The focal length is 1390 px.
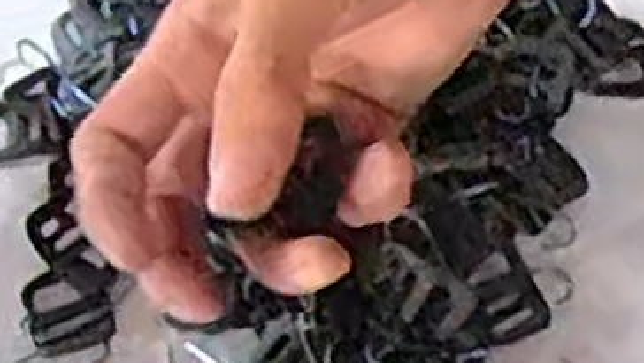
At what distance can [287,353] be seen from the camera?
16.36 inches

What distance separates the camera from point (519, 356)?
0.430m

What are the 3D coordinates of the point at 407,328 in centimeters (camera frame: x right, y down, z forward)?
(2.6, 4.5, 42.3)

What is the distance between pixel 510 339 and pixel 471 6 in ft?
0.410

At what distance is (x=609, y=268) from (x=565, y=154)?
0.041 meters

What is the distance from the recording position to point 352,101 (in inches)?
14.52

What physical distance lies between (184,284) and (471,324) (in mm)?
132

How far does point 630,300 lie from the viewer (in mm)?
447

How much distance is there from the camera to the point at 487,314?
43.5 centimetres

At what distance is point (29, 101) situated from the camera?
0.467 m

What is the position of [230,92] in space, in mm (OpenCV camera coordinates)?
(-20, -19, 300)

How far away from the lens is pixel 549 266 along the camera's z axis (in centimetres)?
44.6

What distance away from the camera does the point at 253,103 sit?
29.8 centimetres

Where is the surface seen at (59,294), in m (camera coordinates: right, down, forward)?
(-0.082, 0.035, 0.432)

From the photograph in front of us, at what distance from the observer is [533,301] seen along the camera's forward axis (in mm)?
440
